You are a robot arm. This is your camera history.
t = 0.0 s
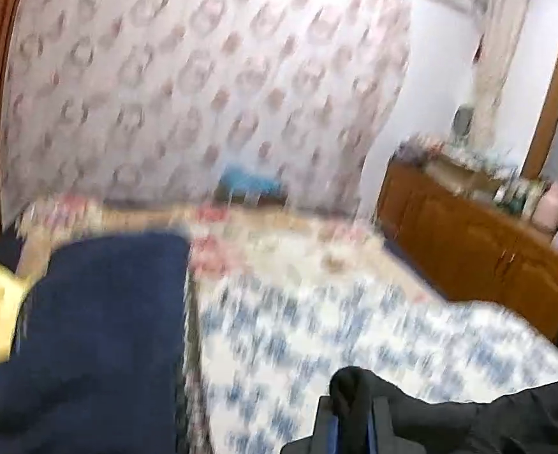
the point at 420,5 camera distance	6.8 feet
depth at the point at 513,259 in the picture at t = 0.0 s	4.9 feet
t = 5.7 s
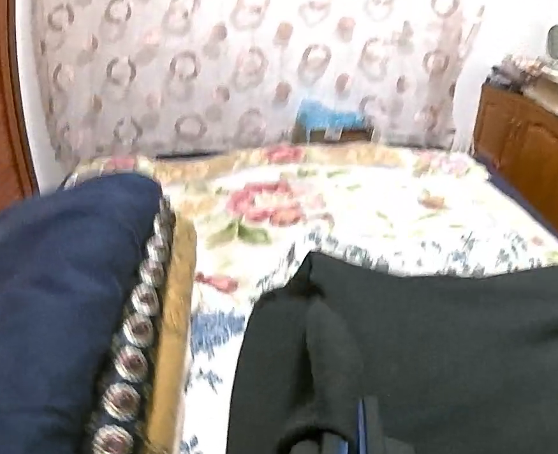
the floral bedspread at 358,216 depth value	3.2 feet
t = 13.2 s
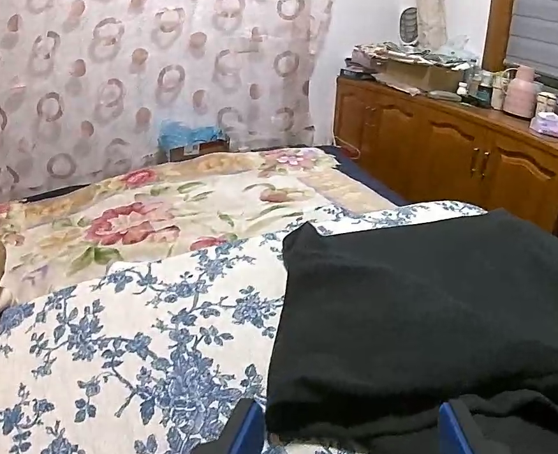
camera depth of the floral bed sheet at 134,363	0.8 feet
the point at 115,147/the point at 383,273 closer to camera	the point at 383,273
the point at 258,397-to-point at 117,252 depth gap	2.3 feet
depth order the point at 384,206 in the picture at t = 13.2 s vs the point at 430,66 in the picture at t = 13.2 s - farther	the point at 430,66 in the picture at t = 13.2 s
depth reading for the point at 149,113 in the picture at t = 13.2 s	6.3 feet
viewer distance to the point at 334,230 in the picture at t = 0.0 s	5.4 feet
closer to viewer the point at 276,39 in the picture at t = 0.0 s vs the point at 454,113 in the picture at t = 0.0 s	the point at 276,39 in the picture at t = 0.0 s
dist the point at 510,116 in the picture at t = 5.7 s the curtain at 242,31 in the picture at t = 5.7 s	4.6 feet
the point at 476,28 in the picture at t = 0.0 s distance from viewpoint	7.2 feet
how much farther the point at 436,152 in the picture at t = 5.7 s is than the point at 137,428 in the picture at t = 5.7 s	4.1 feet
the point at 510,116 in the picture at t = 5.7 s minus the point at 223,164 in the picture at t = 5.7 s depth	1.6 feet
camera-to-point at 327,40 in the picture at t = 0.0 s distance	6.8 feet
